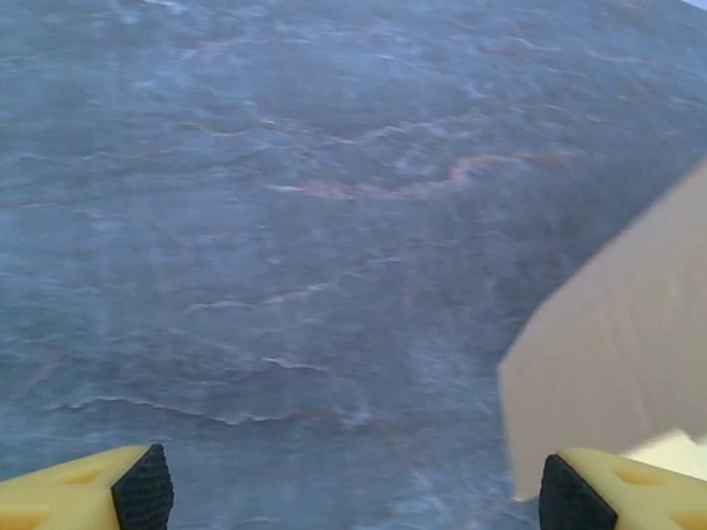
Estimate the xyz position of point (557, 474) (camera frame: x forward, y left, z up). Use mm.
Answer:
(88, -31, -32)

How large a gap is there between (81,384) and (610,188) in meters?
0.287

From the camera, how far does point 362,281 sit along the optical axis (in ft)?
0.786

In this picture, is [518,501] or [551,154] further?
[551,154]

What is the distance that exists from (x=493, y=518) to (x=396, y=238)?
118 mm

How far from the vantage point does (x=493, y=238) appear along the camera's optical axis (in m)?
0.278

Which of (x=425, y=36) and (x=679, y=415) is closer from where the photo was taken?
(x=679, y=415)

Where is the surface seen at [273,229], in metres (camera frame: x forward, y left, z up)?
(0.238, 0.033, 0.015)

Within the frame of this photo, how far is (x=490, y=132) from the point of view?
0.319 metres

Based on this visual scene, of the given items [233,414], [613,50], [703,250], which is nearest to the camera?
[703,250]

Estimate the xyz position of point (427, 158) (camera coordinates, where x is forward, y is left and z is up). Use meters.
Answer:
(0.291, -0.037, 0.053)

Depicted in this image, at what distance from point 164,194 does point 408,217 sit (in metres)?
0.107

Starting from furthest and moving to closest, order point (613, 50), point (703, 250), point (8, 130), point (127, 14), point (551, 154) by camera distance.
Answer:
point (613, 50) → point (551, 154) → point (127, 14) → point (8, 130) → point (703, 250)

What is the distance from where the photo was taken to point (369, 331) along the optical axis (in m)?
0.229

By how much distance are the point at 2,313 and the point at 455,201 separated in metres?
0.195

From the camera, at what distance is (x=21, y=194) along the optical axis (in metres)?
0.209

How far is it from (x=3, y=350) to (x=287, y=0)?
0.234 metres

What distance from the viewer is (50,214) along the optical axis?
20.9 cm

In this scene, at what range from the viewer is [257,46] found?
0.292 metres

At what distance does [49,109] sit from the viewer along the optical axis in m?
0.232

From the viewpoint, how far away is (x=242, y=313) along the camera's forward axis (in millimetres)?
214

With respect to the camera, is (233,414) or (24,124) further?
(24,124)

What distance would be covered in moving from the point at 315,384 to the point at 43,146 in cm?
13.9
